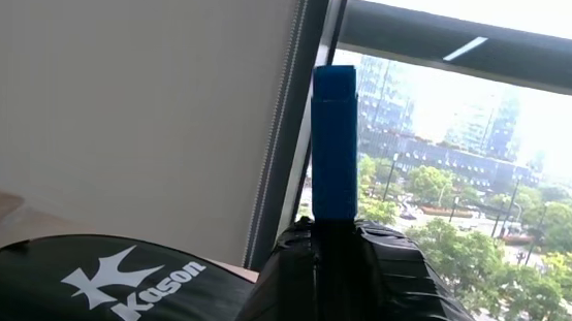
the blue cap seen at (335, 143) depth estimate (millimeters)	91
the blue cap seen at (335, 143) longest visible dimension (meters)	0.034
